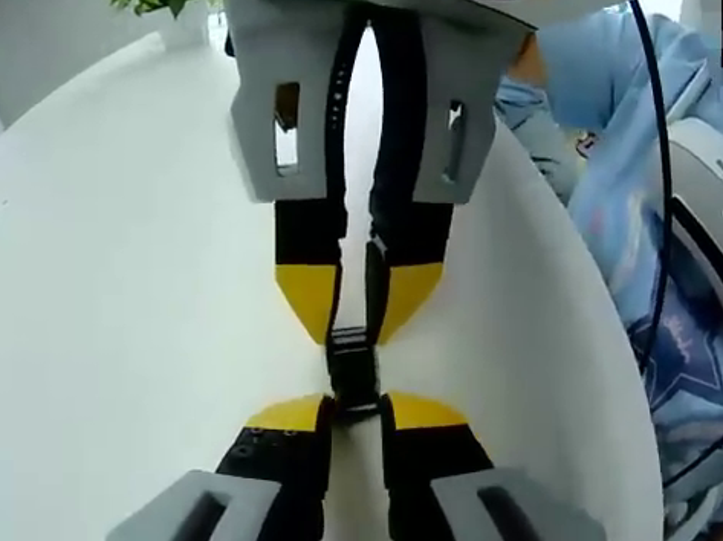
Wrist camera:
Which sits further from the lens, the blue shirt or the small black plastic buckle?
blue shirt

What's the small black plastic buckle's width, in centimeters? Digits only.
1.9

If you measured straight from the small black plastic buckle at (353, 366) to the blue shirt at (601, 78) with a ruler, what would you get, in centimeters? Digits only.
30.1

